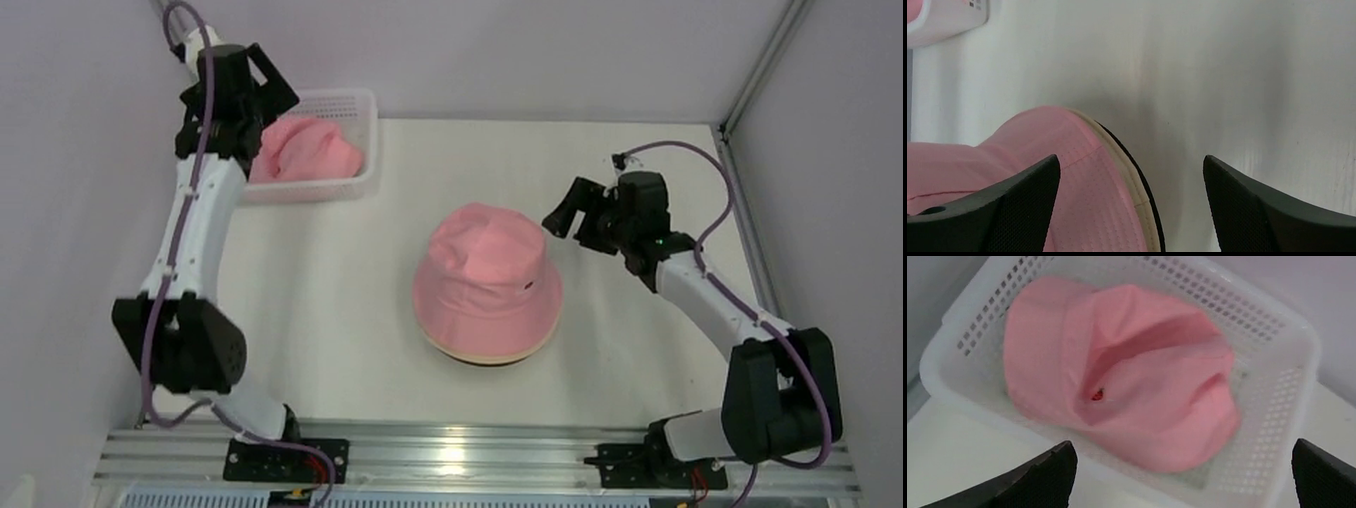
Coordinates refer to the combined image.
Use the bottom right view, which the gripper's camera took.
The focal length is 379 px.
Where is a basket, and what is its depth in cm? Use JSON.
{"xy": [1271, 458], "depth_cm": 40.2}
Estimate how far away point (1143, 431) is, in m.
0.380
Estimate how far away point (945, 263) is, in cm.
38.3
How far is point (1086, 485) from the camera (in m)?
0.422
